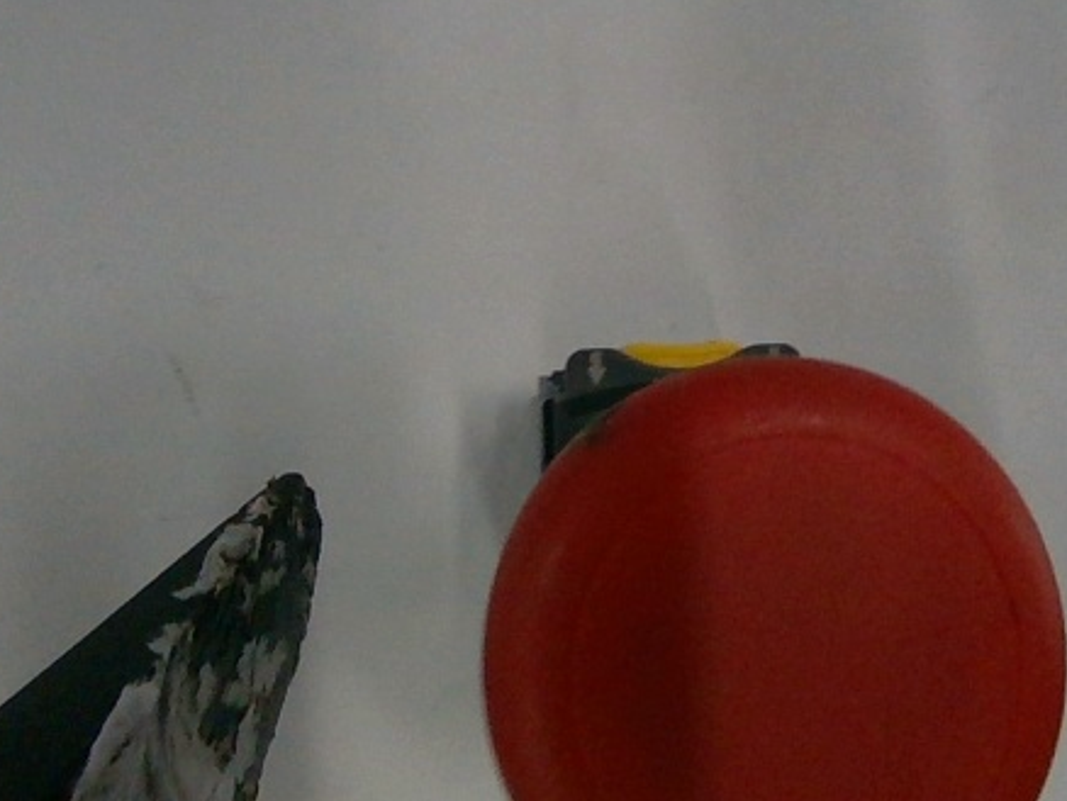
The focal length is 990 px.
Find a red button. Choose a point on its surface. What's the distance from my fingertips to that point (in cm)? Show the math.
Where the fingertips would meet: at (734, 506), depth ~ 10.0 cm
Red button: at (775, 624), depth ~ 6.7 cm
Ahead = object depth - fingertip depth = 6.7 - 10.0 = -3.3 cm
Right of the fingertips ~ 0.0 cm
Down from the fingertips ~ 0.1 cm
Total distance = sqrt(ahead**2 + right**2 + down**2) = sqrt((-3.3)**2 + 0.0**2 + 0.1**2) = 3.3 cm
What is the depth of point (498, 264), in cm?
14.1
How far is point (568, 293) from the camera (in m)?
0.14
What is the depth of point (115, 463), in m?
0.13
